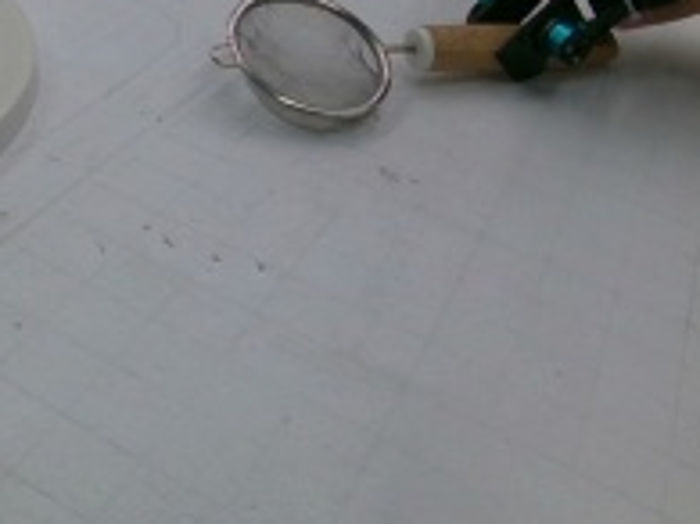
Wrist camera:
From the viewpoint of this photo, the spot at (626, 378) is 9.6 in away.
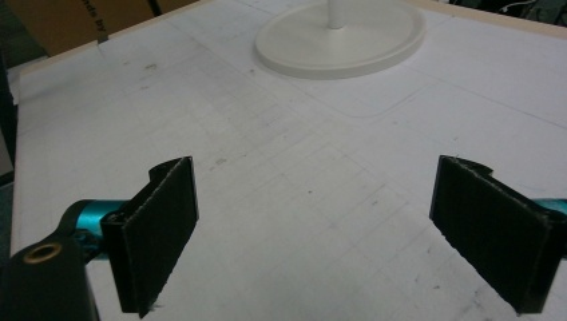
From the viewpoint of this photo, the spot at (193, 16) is 20.2 in away.
